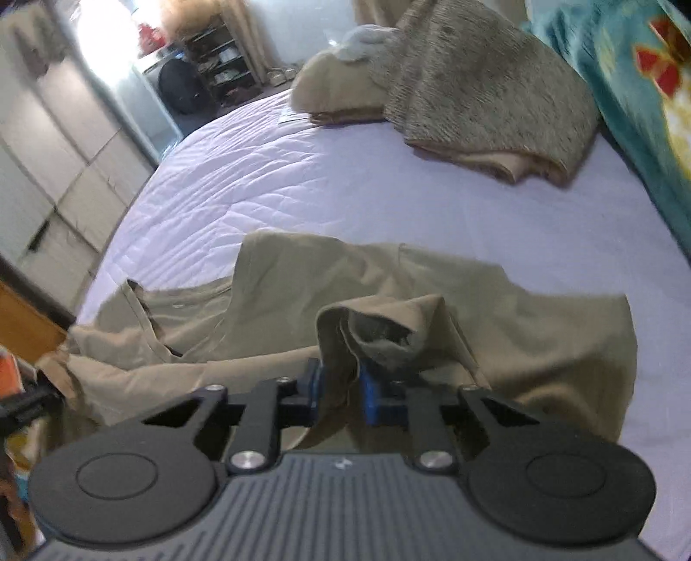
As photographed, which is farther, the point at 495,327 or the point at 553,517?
the point at 495,327

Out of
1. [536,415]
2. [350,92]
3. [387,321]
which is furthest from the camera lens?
[350,92]

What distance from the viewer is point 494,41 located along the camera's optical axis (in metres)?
0.23

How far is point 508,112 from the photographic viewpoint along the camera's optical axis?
24.8 cm

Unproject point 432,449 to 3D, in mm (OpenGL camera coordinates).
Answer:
(19, -34, -59)

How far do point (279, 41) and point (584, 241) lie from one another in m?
3.02

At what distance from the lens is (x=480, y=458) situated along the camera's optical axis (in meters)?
0.05

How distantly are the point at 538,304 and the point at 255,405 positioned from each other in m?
0.18

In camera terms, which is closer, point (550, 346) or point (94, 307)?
point (550, 346)

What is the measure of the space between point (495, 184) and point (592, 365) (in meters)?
0.19

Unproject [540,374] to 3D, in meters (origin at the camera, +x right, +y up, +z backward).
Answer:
(0.109, -0.047, -0.146)

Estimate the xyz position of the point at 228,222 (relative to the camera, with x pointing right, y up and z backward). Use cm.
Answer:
(-13.3, 7.7, -35.8)

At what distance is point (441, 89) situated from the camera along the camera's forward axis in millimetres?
254

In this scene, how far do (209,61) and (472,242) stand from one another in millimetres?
3101

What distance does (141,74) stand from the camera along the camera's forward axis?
5.159 feet

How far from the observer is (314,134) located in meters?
0.41

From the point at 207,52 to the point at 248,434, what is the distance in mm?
3224

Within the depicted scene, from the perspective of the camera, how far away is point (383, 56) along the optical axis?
28.2 centimetres

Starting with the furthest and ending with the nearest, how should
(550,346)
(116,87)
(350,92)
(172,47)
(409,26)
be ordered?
1. (172,47)
2. (116,87)
3. (350,92)
4. (409,26)
5. (550,346)

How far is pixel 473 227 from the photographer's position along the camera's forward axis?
0.824 feet

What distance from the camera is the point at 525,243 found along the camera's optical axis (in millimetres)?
226

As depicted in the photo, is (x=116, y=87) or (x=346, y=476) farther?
(x=116, y=87)
